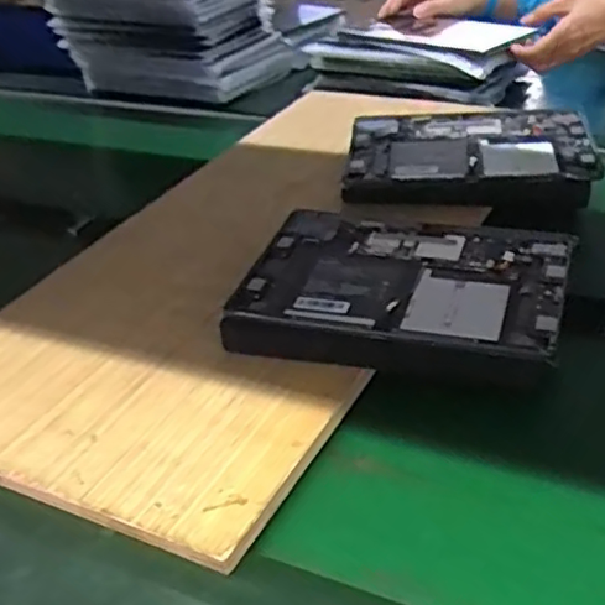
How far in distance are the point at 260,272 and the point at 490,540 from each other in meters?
0.30

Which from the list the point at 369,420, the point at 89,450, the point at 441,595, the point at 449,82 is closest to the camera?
the point at 441,595

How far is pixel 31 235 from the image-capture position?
114.5cm

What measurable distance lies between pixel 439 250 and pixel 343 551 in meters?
0.29

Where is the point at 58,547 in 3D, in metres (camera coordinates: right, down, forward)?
(-0.155, 0.157, 0.462)

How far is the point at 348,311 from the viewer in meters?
0.56

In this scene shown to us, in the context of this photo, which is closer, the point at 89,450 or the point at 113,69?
the point at 89,450

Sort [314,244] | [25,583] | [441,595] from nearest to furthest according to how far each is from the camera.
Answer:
[441,595], [25,583], [314,244]

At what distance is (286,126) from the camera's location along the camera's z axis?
916 millimetres

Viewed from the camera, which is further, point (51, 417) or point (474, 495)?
point (51, 417)

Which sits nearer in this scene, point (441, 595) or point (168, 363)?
point (441, 595)

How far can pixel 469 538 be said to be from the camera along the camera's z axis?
0.42m

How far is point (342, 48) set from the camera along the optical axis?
1.04m

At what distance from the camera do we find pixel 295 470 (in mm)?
472

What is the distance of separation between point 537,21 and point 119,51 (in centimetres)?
60.3

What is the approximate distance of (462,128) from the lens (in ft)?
2.70

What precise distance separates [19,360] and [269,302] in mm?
210

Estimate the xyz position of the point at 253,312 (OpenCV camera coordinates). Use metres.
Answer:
(-0.037, 0.009, 0.565)

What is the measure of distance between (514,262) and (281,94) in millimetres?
646

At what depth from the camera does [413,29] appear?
1095mm

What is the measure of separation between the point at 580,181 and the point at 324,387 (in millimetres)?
348

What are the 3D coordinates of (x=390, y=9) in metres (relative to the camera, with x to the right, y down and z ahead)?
(0.131, -0.417, 1.114)

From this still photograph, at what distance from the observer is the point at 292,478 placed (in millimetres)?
470
